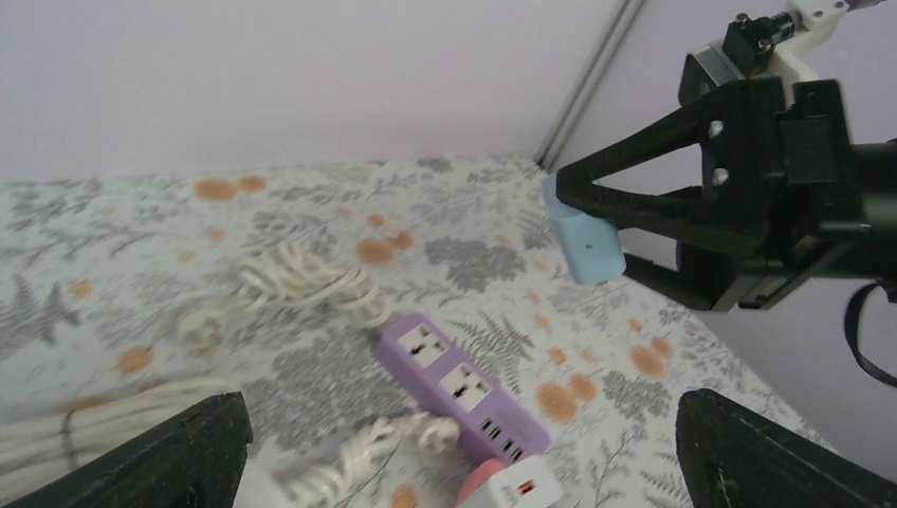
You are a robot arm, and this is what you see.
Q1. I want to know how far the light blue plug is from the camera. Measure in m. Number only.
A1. 0.198

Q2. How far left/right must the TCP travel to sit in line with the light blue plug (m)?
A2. right: 0.056

